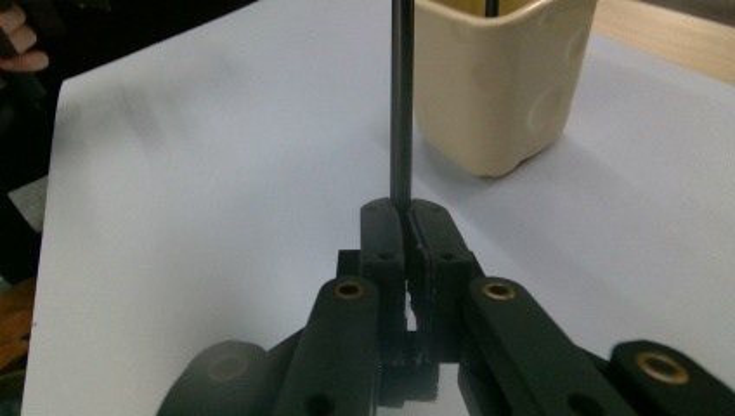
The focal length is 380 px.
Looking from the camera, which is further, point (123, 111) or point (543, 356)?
point (123, 111)

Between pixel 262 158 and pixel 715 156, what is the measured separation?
31.1 cm

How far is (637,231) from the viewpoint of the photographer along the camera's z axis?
20.6 centimetres

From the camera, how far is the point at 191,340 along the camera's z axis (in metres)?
0.223

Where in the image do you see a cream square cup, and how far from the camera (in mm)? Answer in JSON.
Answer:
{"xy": [500, 78], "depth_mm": 186}

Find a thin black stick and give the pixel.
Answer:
[399, 96]

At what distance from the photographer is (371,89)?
13.58 inches

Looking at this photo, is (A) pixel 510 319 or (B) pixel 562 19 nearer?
(A) pixel 510 319

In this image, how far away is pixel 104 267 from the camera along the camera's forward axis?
27.6 centimetres

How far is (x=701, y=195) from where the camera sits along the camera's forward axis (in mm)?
211

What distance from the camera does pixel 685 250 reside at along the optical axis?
19.4 centimetres

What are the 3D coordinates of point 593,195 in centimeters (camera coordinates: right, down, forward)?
(13.8, -0.8, 22.6)

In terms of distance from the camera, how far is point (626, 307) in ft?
0.601

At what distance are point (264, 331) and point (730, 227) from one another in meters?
0.259

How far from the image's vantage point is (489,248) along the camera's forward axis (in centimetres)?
21.9

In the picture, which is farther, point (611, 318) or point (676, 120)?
point (676, 120)

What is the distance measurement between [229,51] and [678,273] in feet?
1.578

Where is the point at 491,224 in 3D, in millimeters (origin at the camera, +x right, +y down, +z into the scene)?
(77, 10, 229)

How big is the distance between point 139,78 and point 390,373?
0.516m
